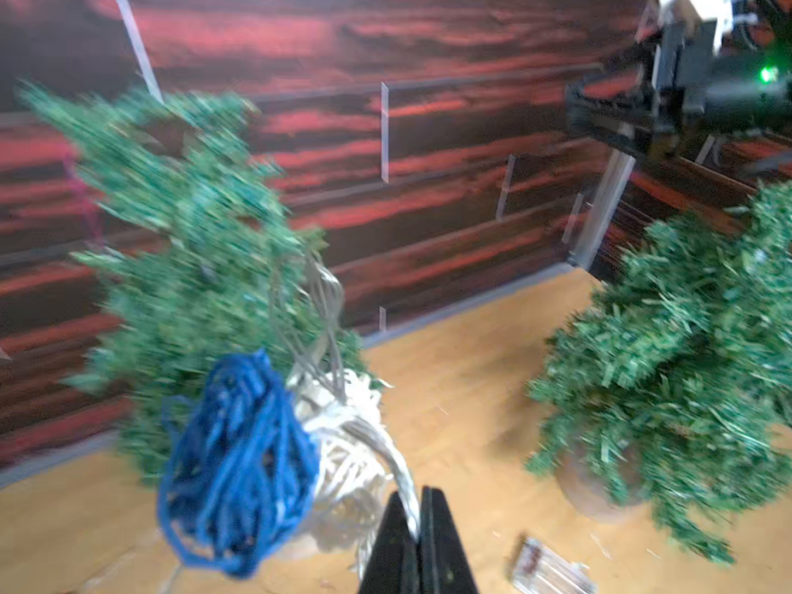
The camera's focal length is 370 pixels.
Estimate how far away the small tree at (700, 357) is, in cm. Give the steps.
Physical span ≈ 25.7 cm
Endpoints: (641, 477), (788, 182)
Span in pixels = √((788 − 641)² + (477 − 182)²) = 330 px
Depth = focal length × physical span ÷ span in pixels = 370 × 25.7 ÷ 330 = 28.8 cm
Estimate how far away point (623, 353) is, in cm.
30.6
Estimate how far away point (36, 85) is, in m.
0.280
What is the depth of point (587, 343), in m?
0.328
